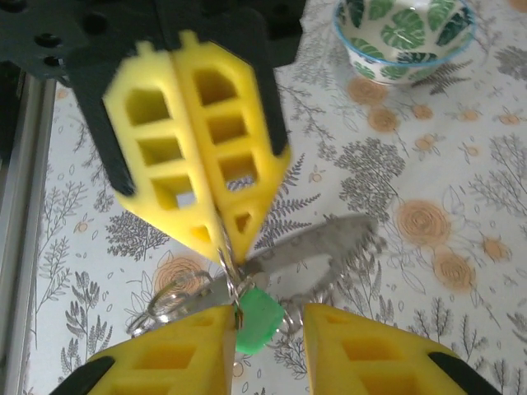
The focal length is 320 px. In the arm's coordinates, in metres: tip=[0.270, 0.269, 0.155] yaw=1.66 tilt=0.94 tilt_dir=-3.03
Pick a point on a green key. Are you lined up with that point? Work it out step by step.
Green key: pixel (259, 321)
Spot straight below the gripper: (271, 327)
Offset right in the picture ≈ -0.004 m
Offset up in the picture ≈ 0.002 m
Picture right, in the arm's axes = (cos(yaw), sin(yaw)) = (cos(1.66), sin(1.66)) = (-0.089, 0.996)
Picture up, in the arm's axes = (-sin(yaw), cos(yaw)) = (-0.996, -0.089)
Move = offset right × picture right + offset up × picture up = -0.004 × (-0.089, 0.996) + 0.002 × (-0.996, -0.089) = (-0.002, -0.004) m
Target = tip + move = (0.270, 0.269) + (-0.002, -0.004) = (0.268, 0.265) m
Length of the move = √((-0.002)² + (-0.004)²) = 0.004 m
Lined up (within 0.02 m)? 0.004 < 0.02, so yes
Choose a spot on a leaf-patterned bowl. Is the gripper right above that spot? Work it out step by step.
Leaf-patterned bowl: pixel (387, 62)
Spot straight below the gripper: (271, 327)
Offset right in the picture ≈ 0.100 m
Offset up in the picture ≈ 0.212 m
Picture right, in the arm's axes = (cos(yaw), sin(yaw)) = (cos(1.66), sin(1.66)) = (-0.089, 0.996)
Picture up, in the arm's axes = (-sin(yaw), cos(yaw)) = (-0.996, -0.089)
Move = offset right × picture right + offset up × picture up = 0.100 × (-0.089, 0.996) + 0.212 × (-0.996, -0.089) = (-0.220, 0.081) m
Target = tip + move = (0.270, 0.269) + (-0.220, 0.081) = (0.050, 0.350) m
Length of the move = √((-0.220)² + 0.081²) = 0.234 m
Lined up (within 0.02 m)? 0.234 ≥ 0.02, so no
